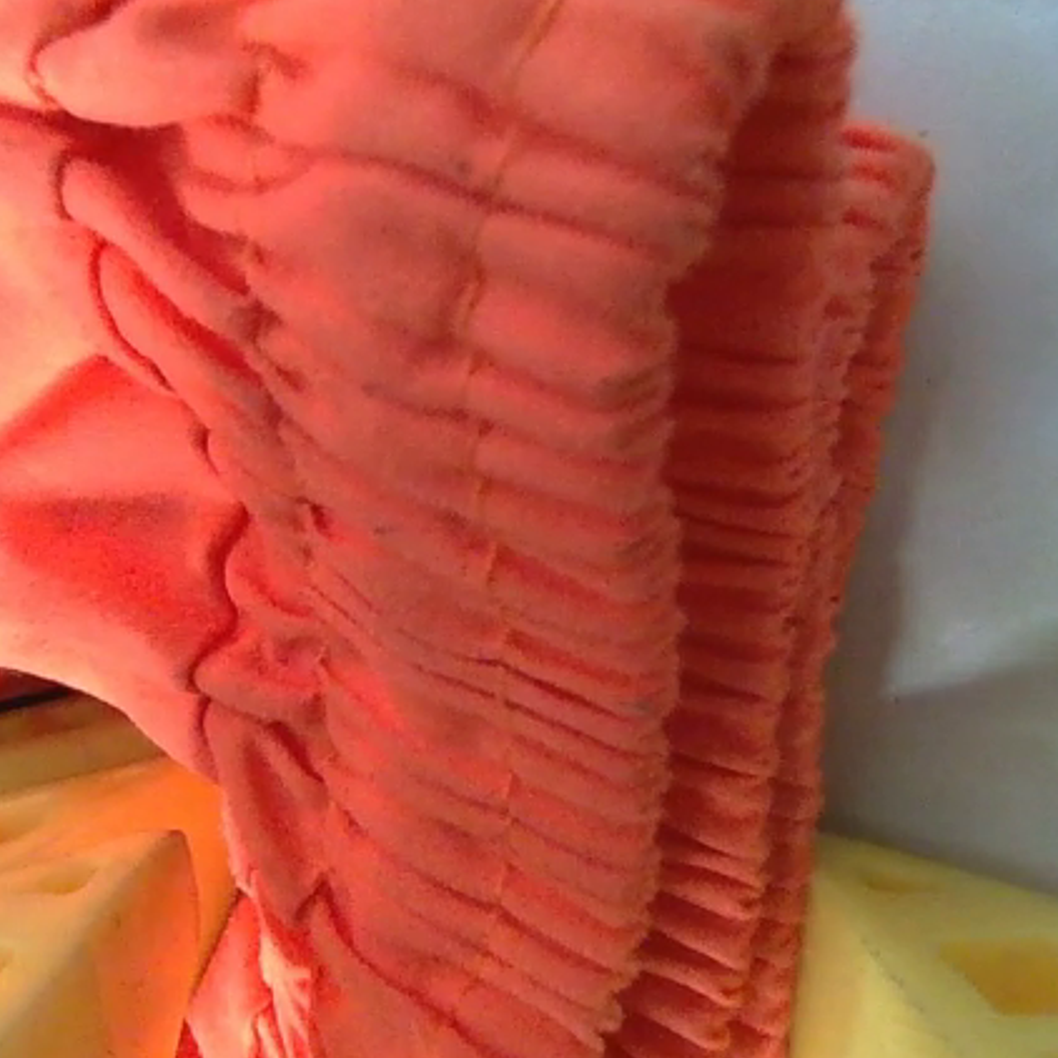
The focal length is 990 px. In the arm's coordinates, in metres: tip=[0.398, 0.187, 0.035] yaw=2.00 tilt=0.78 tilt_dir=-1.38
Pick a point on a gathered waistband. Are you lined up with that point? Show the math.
Gathered waistband: at (520, 522)
Where the gripper would land if lowered vertically: (475, 879)
Gap right in the image ≈ 0.014 m
Gap up in the image ≈ 0.041 m
Image right, in the arm's axes = (cos(yaw), sin(yaw)) = (cos(2.00), sin(2.00)) = (-0.416, 0.909)
Image up, in the arm's axes = (-sin(yaw), cos(yaw)) = (-0.909, -0.416)
Move = gap right × image right + gap up × image up = 0.014 × (-0.416, 0.909) + 0.041 × (-0.909, -0.416) = (-0.043, -0.004) m
Goal = tip + move = (0.398, 0.187) + (-0.043, -0.004) = (0.355, 0.183) m
Length of the move = √((-0.043)² + (-0.004)²) = 0.043 m
Lined up (within 0.02 m)? 0.043 ≥ 0.02, so no
